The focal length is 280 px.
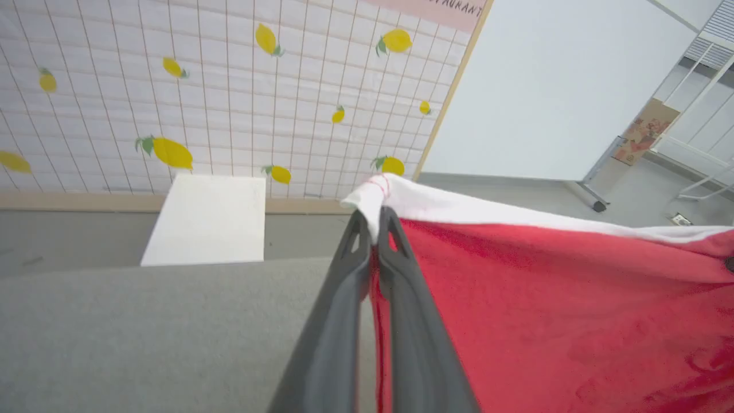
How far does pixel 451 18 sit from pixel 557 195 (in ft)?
3.620

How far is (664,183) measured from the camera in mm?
1867

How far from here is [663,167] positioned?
2.167 metres

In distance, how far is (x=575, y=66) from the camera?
921mm

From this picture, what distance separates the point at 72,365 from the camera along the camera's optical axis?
20.8cm

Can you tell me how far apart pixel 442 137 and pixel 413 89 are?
1.128 ft

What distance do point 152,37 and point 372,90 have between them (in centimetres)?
42.3

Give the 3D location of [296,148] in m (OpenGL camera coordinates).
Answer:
(-0.169, 0.119, -0.693)

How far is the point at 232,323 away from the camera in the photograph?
26.4 centimetres

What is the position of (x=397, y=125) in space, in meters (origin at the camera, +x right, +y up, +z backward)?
(0.080, 0.182, -0.717)

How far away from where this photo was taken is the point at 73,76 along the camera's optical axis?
481mm

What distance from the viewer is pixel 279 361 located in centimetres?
24.7

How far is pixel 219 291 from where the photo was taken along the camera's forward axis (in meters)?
0.287

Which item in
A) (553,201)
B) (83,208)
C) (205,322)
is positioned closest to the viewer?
(205,322)

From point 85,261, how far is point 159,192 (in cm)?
20.3

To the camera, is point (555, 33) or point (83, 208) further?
point (555, 33)

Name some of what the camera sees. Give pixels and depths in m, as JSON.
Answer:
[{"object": "tiled wall", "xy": [115, 86], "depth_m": 0.513}, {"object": "white block", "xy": [206, 221], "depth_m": 0.588}]

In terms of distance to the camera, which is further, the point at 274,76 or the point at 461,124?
the point at 461,124
